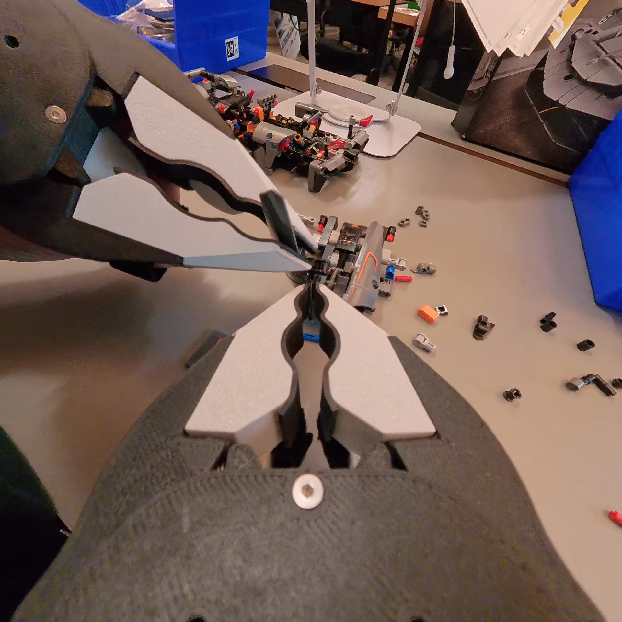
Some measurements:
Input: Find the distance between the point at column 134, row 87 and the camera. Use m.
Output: Around 0.105m.
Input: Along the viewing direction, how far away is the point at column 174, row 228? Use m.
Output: The camera is 0.113m from the point at column 174, row 228.
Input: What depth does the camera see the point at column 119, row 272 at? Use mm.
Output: Around 216mm.
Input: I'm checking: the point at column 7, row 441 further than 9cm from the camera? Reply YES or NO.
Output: YES
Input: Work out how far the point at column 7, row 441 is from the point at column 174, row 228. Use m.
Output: That's roughly 0.154m.
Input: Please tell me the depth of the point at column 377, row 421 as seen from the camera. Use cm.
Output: 6.6cm from the camera.
